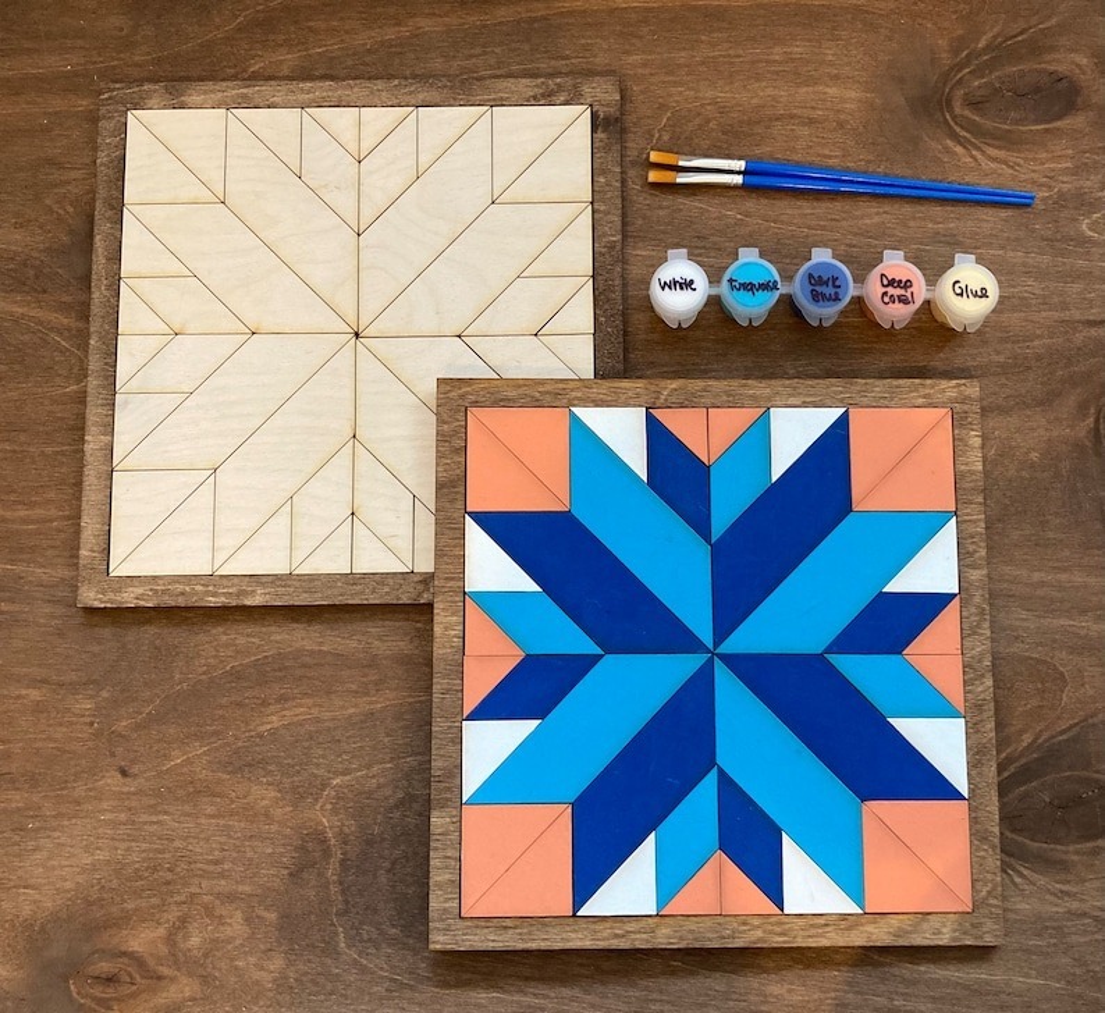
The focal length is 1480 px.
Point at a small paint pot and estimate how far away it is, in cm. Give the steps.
Location: (749, 287)
Opposite edges: (746, 326), (753, 246)
Apparent size = sqrt((753 - 746)^2 + (326 - 246)^2) = 80 px
Real size ≈ 3.2 cm
Distance from the camera = focal length * real size / apparent size = 1480 * 3.2 / 80 = 59.2 cm
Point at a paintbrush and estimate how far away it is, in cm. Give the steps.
Location: (816, 180)
Opposite edges: (652, 169), (1033, 196)
Apparent size = sqrt((1033 - 652)^2 + (196 - 169)^2) = 382 px
Real size ≈ 16.1 cm
Distance from the camera = focal length * real size / apparent size = 1480 * 16.1 / 382 = 62.4 cm
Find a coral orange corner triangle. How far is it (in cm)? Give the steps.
Location: (532, 877)
Opposite edges: (494, 917), (571, 811)
Apparent size = sqrt((571 - 494)^2 + (917 - 811)^2) = 131 px
Real size ≈ 5.1 cm
Distance from the camera = focal length * real size / apparent size = 1480 * 5.1 / 131 = 57.6 cm
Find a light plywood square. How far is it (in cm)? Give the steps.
Location: (324, 319)
Opposite edges: (82, 599), (567, 81)
Apparent size = sqrt((567 - 82)^2 + (599 - 81)^2) = 710 px
Real size ≈ 29.6 cm
Distance from the camera = focal length * real size / apparent size = 1480 * 29.6 / 710 = 61.7 cm
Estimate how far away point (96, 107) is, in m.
0.64
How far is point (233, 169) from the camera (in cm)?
62.5
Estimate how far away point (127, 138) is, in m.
0.63
